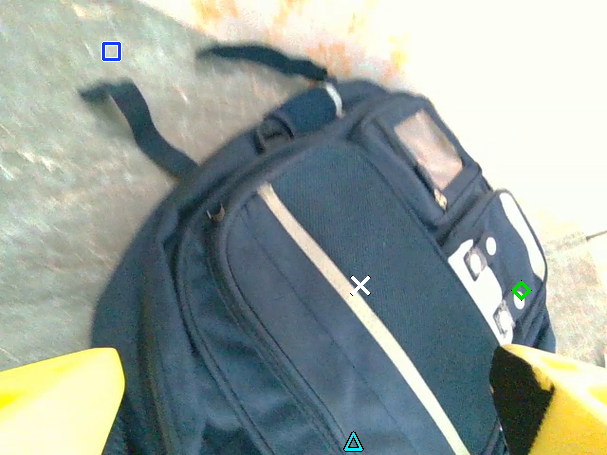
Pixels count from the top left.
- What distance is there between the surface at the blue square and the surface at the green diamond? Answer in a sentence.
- It's about 45.1 centimetres.
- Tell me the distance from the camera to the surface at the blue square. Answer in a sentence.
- I'd say 33.5 centimetres.
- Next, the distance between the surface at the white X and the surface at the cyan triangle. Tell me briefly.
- Best guess: 8.9 centimetres.
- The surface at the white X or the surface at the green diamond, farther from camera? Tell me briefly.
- Farther: the surface at the green diamond
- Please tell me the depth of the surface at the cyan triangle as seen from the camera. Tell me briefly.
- 20.5 centimetres.
